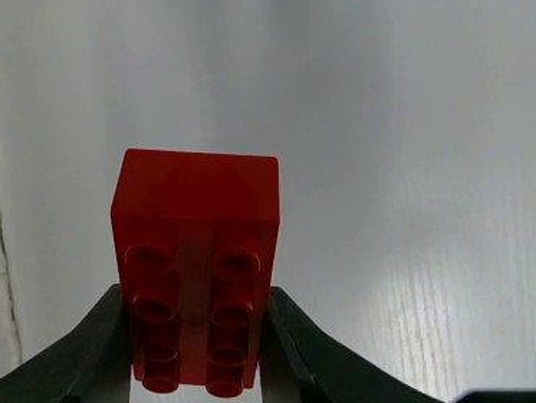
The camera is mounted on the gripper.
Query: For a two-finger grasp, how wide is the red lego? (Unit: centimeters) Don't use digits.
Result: Three centimetres.
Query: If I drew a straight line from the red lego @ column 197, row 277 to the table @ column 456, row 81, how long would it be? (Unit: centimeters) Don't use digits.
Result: Twenty-five centimetres.
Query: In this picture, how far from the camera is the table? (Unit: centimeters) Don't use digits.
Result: Thirty centimetres.
